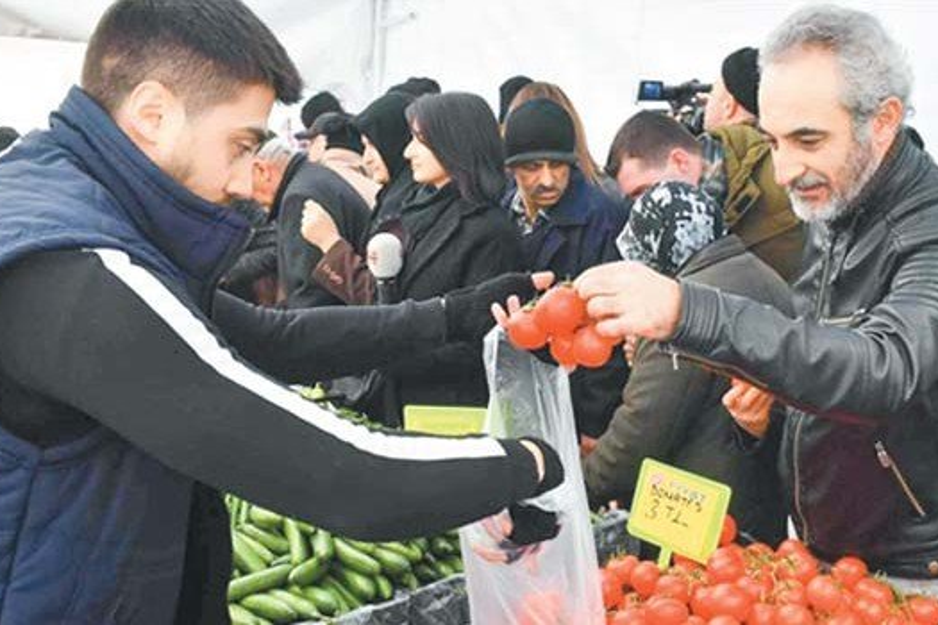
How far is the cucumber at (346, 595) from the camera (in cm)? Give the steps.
Edges: (329, 575), (346, 613)
Real size ≈ 9.8 cm
Size in the image = √((346 − 329)² + (613 − 575)²) = 42 px
Focal length ≈ 1120 px
Distance from the camera = focal length × real size / size in the image = 1120 × 9.8 / 42 = 261.3 cm
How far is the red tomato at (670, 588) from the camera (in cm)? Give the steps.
Edges: (655, 583), (691, 590)
Real size ≈ 7.7 cm
Size in the image = √((691 − 655)² + (590 − 583)²) = 37 px
Distance from the camera = focal length × real size / size in the image = 1120 × 7.7 / 37 = 233.1 cm
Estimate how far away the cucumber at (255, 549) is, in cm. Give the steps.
Edges: (235, 530), (264, 567)
Real size ≈ 11.9 cm
Size in the image = √((264 − 235)² + (567 − 530)²) = 47 px
Distance from the camera = focal length × real size / size in the image = 1120 × 11.9 / 47 = 283.6 cm
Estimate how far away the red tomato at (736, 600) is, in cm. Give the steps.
Edges: (714, 601), (753, 601)
Real size ≈ 7.7 cm
Size in the image = 753 − 714 = 39 px
Distance from the camera = focal length × real size / size in the image = 1120 × 7.7 / 39 = 221.1 cm
